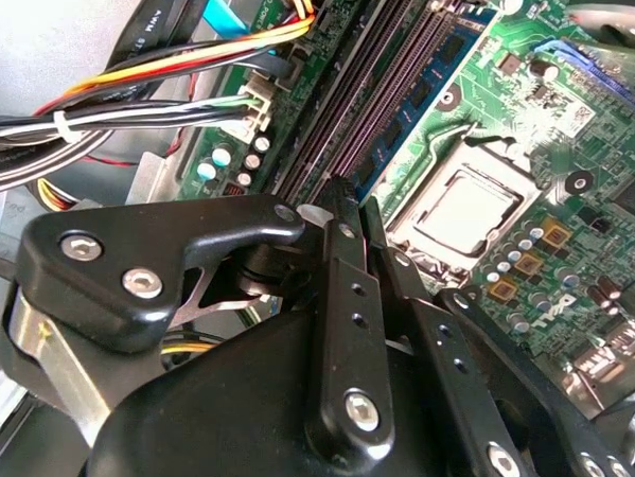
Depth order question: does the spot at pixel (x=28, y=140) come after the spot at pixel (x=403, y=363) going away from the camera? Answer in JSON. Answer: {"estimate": true}
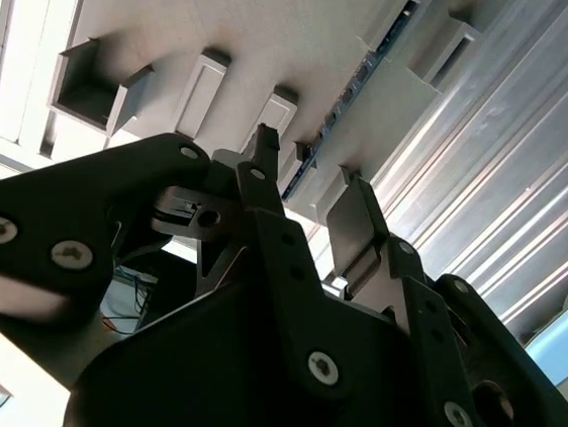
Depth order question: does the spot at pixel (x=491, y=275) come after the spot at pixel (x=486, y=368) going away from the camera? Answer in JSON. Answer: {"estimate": true}
